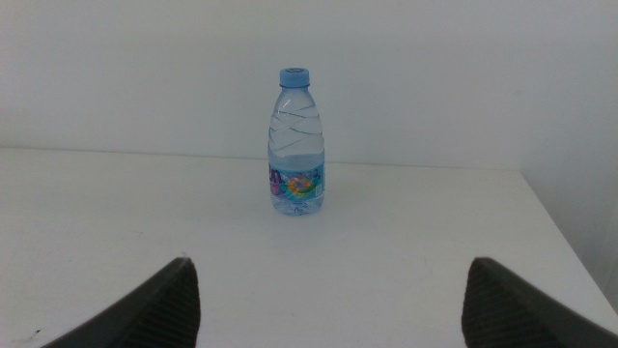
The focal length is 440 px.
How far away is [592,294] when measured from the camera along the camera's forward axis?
15.32 inches

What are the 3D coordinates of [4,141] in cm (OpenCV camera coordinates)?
(-49.9, -5.3, 71.6)

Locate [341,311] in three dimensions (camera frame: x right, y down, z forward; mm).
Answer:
(27, 117, 372)

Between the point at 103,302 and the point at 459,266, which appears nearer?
the point at 103,302

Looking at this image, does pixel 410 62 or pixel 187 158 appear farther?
pixel 187 158

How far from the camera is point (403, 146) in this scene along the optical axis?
0.627 metres

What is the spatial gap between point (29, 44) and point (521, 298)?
733mm

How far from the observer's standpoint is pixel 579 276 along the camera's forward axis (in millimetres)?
412

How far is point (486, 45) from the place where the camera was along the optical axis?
553mm

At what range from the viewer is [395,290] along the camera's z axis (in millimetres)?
398

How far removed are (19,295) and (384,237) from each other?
35.1 centimetres

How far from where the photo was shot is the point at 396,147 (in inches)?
24.77

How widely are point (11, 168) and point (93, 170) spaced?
0.375ft

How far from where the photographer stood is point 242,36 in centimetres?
58.5

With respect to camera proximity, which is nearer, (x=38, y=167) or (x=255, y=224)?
(x=255, y=224)

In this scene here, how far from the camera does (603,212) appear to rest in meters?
0.628

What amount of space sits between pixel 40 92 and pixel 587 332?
76.1cm

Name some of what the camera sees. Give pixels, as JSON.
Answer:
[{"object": "water bottle", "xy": [296, 145]}]
